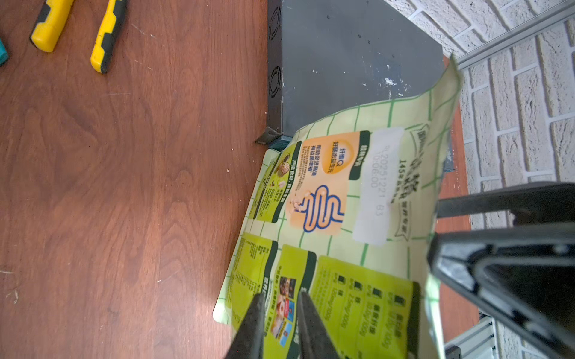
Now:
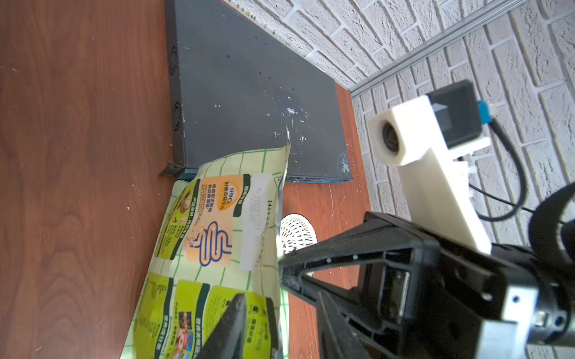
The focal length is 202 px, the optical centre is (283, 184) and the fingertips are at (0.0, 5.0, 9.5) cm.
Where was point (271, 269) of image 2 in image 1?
[420, 242]
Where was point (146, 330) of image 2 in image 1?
[245, 287]
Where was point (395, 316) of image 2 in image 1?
out of view
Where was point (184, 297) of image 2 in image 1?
[289, 262]
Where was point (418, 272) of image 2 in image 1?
out of view
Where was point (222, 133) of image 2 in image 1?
[318, 101]
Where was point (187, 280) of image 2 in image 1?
[291, 245]
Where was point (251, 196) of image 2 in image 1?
[375, 156]
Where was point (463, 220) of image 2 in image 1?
out of view
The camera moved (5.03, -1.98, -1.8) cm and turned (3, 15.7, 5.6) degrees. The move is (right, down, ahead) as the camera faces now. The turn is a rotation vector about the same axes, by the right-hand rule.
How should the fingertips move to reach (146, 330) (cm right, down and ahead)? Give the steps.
In image 1: (245, 287)
Lens distortion: small
Without the rotation = (245, 287) rotated by (-3, -15.7, -5.6) degrees = (193, 317)
Shift in x = 193 - 146 = 47 px
Pixels from centre = 193 - 283 = -90 px
Depth = (focal length * move right - pixels from centre * move ahead) / shift = (202 * 5.03 - (-90) * (-1.8)) / 47 = (1016.06 - 162) / 47 = 854.06 / 47 = 18.2 cm
Right of the camera: about -12.4 cm
Down from the camera: about 12.3 cm
From the fingertips = (right, down, depth) - fingertips = (-12.4, 12.3, 18.2) - (0.0, 5.0, 9.5) = (-12.4, 7.3, 8.7) cm
Between the fingers? no
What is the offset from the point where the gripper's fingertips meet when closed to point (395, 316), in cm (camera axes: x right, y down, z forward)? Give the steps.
In image 1: out of view, so can't triangulate
Estimated depth: about 11.5 cm
Right of the camera: about 6.4 cm
Down from the camera: about 7.0 cm
From the fingertips = (right, down, depth) - fingertips = (6.4, 7.0, 11.5) - (0.0, 5.0, 9.5) = (6.4, 2.0, 2.0) cm
Between the fingers? no
